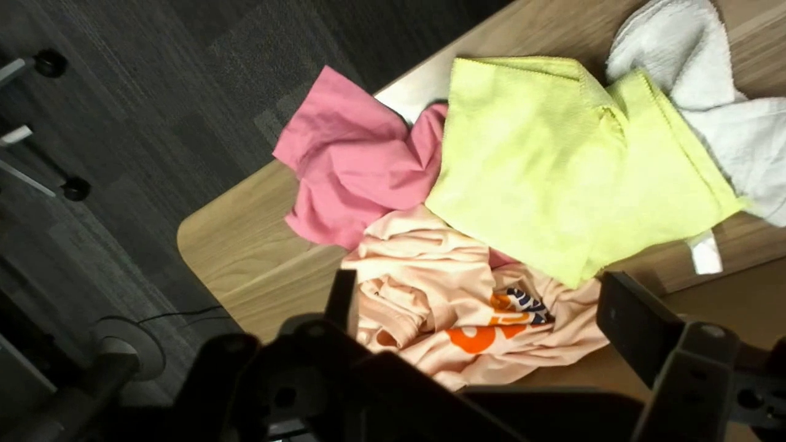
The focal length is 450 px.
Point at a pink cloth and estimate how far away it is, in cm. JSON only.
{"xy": [363, 166], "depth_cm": 41.5}
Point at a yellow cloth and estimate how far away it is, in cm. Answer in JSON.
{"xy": [552, 166], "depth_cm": 38.3}
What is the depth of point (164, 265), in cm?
162.2
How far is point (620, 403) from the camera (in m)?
0.092
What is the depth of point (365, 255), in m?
0.476
